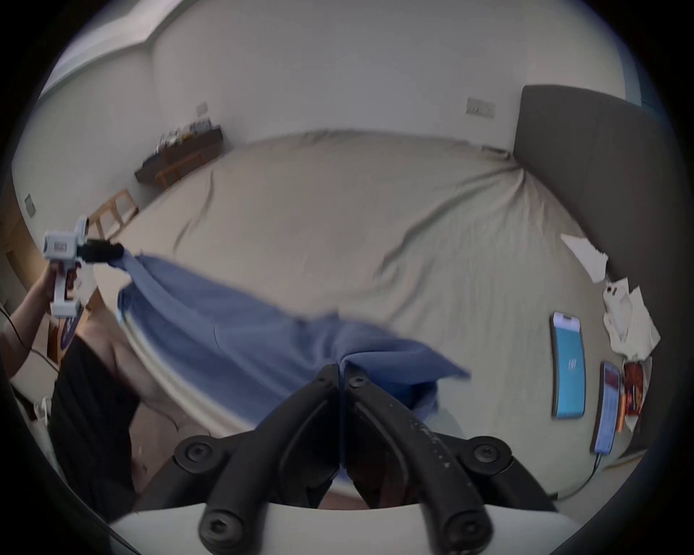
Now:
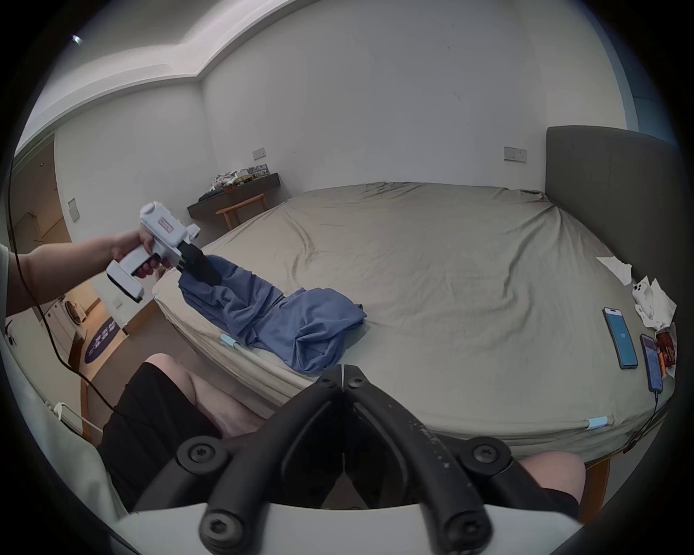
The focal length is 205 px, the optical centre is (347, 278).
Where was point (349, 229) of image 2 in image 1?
[251, 187]
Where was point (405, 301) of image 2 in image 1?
[248, 279]
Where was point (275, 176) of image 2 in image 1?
[217, 130]
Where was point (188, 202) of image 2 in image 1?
[135, 168]
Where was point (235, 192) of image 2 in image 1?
[175, 153]
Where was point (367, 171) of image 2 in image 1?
[309, 119]
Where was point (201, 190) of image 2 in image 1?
[146, 154]
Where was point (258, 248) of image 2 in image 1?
[170, 216]
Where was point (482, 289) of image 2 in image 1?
[351, 266]
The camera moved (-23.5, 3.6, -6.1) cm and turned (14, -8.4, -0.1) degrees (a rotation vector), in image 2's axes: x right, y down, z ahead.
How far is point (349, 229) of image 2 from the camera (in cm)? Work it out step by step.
Match in image 1: (251, 187)
Lens distortion: too large to triangulate
Depth ≈ 75.7 cm
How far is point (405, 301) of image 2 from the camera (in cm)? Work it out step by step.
Match in image 1: (248, 279)
Lens distortion: too large to triangulate
Depth ≈ 39.5 cm
